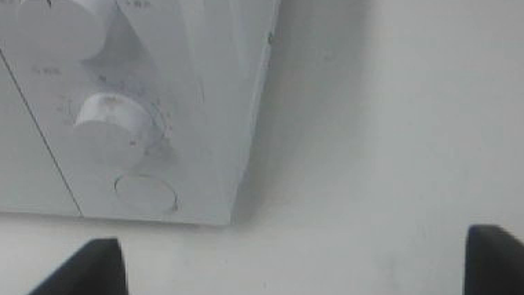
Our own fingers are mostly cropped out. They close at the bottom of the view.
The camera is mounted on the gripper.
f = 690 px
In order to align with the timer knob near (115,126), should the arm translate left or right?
Left, judging by the image.

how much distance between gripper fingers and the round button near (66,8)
About 19.4 cm.

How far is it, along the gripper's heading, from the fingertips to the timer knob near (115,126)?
Roughly 20.3 cm ahead of the tips.

